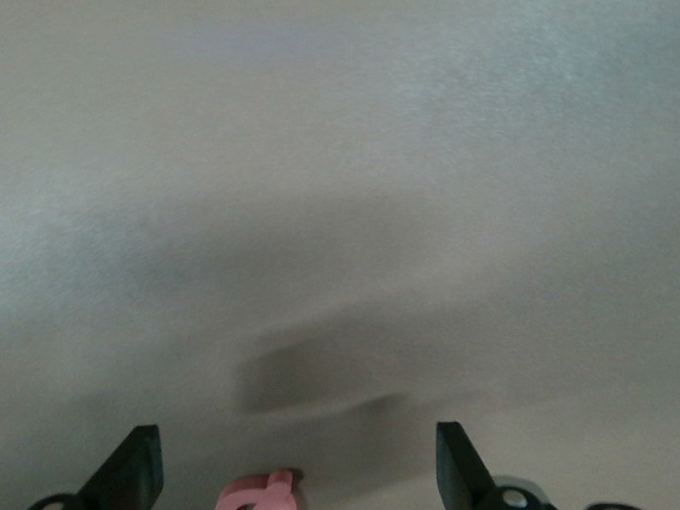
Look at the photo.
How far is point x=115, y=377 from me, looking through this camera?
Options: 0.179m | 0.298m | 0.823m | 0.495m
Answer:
0.179m
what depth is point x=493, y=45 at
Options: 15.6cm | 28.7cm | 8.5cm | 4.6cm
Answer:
15.6cm
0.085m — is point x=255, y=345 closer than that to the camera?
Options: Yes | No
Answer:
No
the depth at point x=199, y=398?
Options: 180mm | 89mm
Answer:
180mm
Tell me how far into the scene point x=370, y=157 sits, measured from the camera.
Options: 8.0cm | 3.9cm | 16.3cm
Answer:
16.3cm
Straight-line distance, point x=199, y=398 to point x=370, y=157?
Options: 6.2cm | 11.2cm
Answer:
11.2cm
